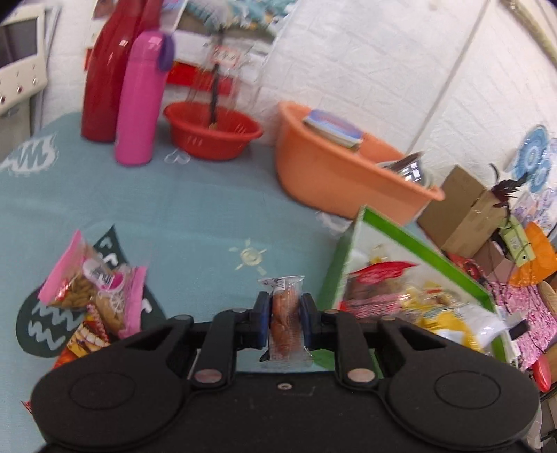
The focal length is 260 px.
Query: Need depth of the red bottle at (104, 69) from the camera. In m, please. Tell me briefly.
Result: Somewhere near 0.261 m.
Query: Looking at this photo, is the brown snack at (285, 317) farther from the camera than the pink bottle at (139, 100)?
Result: No.
Query: Estimate the real-world distance between the pink bottle at (139, 100) and the red bottle at (104, 69). In m, please. Tell me briefly.
Result: 0.124 m or so.
Query: How far does point (207, 277) lie from the point of view of this shot in m? Tell me briefly.
Result: That's 0.239 m.
Query: Looking at this photo, is point (399, 151) farther from the camera than the orange tub at (334, 167)?
Result: Yes.
Query: Seen from the camera, which is farther off, point (128, 109) or point (206, 156)? Tell me briefly.
Result: Farther: point (206, 156)
Query: the depth at the red basin at (212, 132) in m? Tell me briefly.
Result: I'd say 0.346 m.
